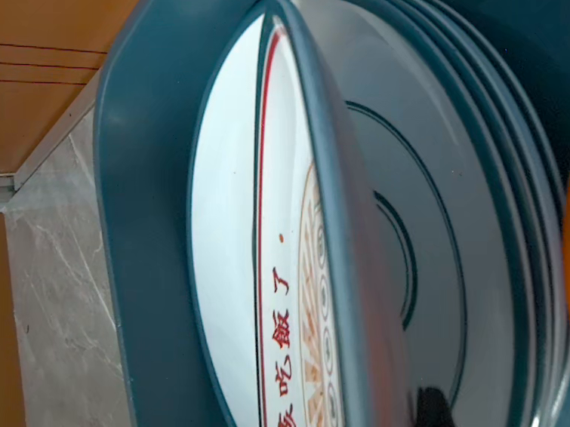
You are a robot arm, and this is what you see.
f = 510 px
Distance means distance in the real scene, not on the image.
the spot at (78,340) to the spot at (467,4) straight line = 20.2 inches.
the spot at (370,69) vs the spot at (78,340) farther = The spot at (78,340).
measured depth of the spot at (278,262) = 7.9 inches.
